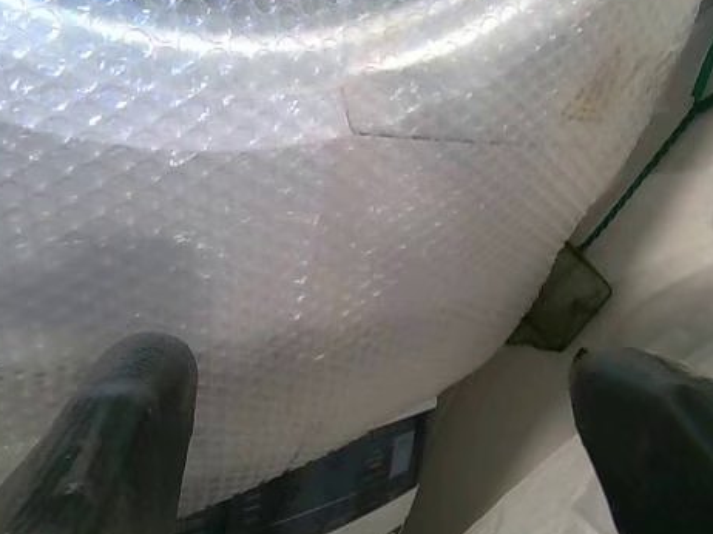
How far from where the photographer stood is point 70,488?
0.058m

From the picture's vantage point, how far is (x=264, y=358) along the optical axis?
28.5 centimetres

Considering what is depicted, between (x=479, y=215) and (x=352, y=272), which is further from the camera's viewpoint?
(x=479, y=215)

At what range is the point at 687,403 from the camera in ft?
0.245

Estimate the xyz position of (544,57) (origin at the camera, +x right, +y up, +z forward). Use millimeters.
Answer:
(86, 96, 294)

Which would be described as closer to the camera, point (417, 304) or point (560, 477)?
point (417, 304)

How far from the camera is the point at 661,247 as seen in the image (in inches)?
19.06

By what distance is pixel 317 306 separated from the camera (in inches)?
11.15

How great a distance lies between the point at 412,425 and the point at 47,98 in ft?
1.292

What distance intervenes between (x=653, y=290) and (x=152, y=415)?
1.577 ft

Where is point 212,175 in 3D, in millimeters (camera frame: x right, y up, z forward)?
(-52, 33, 223)

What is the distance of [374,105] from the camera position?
253mm

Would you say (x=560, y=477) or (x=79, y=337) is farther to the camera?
(x=560, y=477)

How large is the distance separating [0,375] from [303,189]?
0.135 meters

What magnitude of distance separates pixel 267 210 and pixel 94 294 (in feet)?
0.235

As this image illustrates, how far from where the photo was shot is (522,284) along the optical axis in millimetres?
410

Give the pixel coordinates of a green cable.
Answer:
[696, 110]

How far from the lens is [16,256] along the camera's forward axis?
0.663 ft
